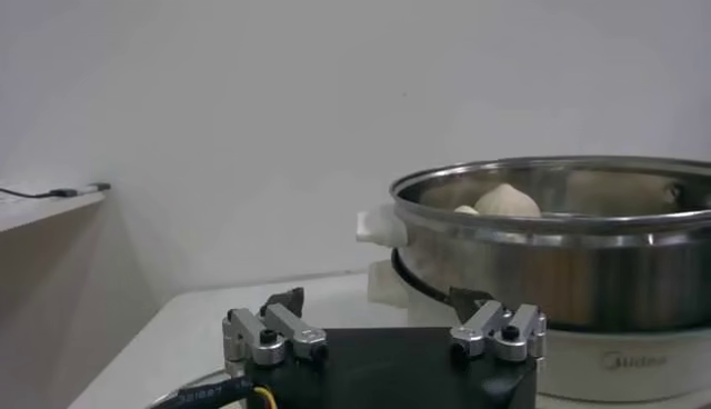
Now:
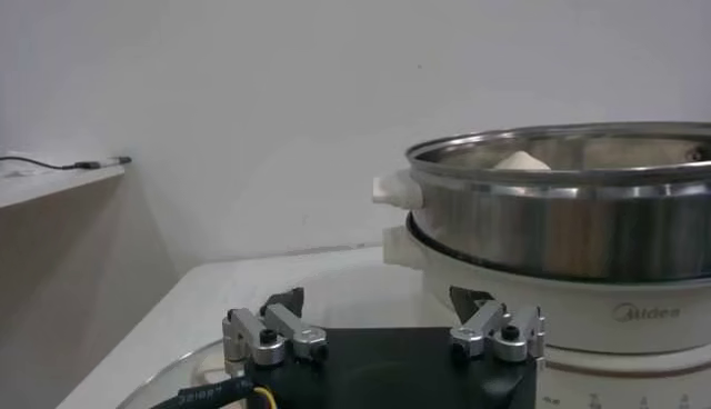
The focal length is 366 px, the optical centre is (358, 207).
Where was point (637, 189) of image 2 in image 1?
[620, 238]
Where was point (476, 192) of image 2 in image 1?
[460, 235]
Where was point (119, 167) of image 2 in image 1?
[97, 194]
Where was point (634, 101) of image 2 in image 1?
[614, 129]
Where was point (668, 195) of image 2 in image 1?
[651, 244]
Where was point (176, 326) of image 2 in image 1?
[153, 362]
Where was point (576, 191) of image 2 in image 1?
[560, 239]
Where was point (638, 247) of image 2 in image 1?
[623, 295]
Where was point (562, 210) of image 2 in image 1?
[546, 257]
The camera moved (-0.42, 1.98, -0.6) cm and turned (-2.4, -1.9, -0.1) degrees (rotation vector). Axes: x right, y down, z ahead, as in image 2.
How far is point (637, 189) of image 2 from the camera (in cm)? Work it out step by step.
Same point in image 1: (620, 238)
Lens distortion: small
Corrected for the turn = (620, 238) rotated by (2.4, 1.9, 0.1) degrees = (638, 224)
Parallax in y = 224 - 189 = 35 px
Pixels from centre = 224 - 207 = 17 px
Depth = (focal length * move down - pixels from centre * move ahead) / parallax = (366 * 1.98 - 17 * (-0.6)) / 35 = (724.68 - (-10.2)) / 35 = 734.88 / 35 = 21.0 cm
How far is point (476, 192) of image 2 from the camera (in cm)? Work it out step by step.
Same point in image 1: (460, 235)
Lens distortion: small
Corrected for the turn = (460, 235) rotated by (2.4, 1.9, 0.1) degrees = (473, 220)
Parallax in y = 220 - 192 = 28 px
Pixels from centre = 220 - 207 = 13 px
Depth = (focal length * move down - pixels from centre * move ahead) / parallax = (366 * 1.98 - 13 * (-0.6)) / 28 = (724.68 - (-7.8)) / 28 = 732.48 / 28 = 26.2 cm
